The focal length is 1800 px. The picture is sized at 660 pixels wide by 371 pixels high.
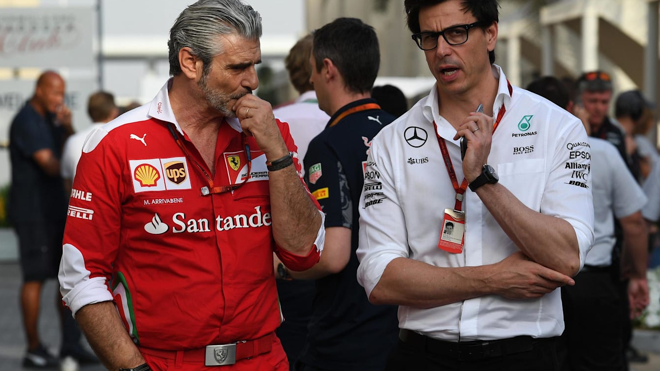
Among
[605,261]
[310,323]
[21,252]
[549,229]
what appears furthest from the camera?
[21,252]

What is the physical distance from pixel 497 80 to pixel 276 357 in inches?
49.9

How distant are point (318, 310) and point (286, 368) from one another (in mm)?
1833

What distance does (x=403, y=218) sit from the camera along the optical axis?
6.28m

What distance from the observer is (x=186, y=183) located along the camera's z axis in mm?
5876

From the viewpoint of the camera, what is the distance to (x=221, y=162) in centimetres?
604

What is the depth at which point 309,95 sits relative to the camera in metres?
10.9

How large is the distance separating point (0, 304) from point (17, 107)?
833 centimetres

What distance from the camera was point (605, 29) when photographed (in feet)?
112

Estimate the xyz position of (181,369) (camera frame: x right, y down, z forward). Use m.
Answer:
(-0.48, 0.60, 5.80)

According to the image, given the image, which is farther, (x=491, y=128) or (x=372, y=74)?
(x=372, y=74)

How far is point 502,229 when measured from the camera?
5.88 metres

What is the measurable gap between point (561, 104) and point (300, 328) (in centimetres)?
226

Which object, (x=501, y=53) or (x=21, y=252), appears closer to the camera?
(x=21, y=252)

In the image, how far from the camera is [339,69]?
8.58 metres

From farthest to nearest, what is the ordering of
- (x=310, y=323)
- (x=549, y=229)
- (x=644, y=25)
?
1. (x=644, y=25)
2. (x=310, y=323)
3. (x=549, y=229)

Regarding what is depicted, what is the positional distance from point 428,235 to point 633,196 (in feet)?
17.1

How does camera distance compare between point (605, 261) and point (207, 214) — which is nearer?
point (207, 214)

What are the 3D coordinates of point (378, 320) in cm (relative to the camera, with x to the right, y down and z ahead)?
(22, 60, 801)

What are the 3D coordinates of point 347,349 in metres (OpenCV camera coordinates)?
(0.08, 0.71, 7.85)

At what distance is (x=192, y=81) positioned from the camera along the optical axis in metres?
5.96

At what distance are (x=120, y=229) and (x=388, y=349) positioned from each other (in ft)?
7.75

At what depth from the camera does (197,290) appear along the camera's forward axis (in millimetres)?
5836
